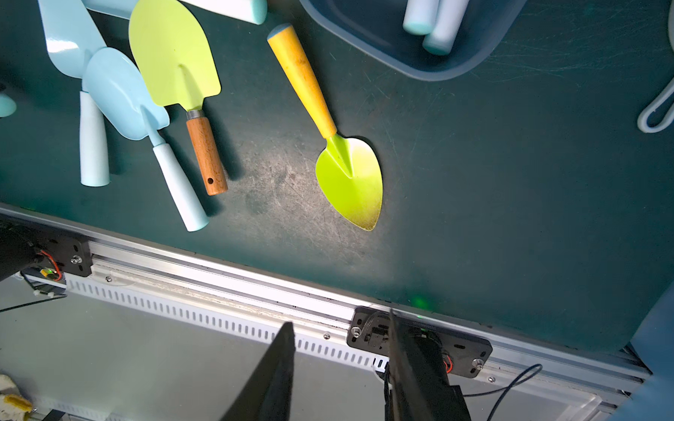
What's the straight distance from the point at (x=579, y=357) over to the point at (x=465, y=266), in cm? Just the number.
21.8
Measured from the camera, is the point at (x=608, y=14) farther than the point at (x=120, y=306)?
no
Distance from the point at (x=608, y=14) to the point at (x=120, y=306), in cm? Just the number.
70.4
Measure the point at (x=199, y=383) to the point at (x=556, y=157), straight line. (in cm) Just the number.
64.5
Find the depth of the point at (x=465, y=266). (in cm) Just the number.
32.6
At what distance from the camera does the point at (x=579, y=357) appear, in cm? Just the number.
36.3
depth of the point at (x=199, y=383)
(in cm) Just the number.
49.2
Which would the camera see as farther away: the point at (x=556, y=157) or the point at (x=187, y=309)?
point at (x=187, y=309)
